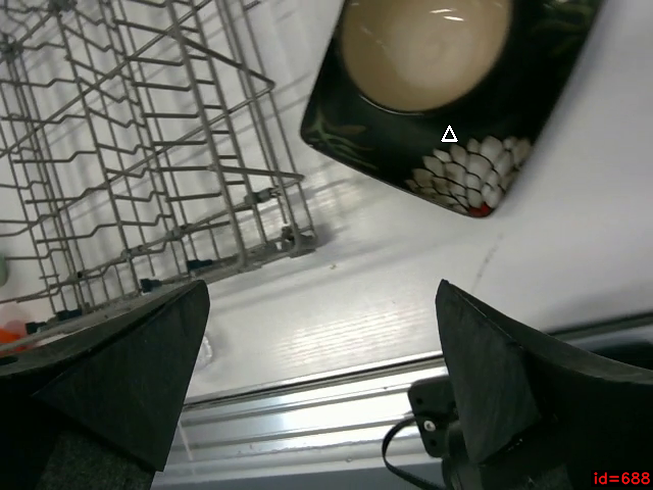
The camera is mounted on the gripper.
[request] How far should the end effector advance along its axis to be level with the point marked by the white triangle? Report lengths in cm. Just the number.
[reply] 19.0
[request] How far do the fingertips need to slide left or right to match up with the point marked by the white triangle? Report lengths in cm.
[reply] right 9.5
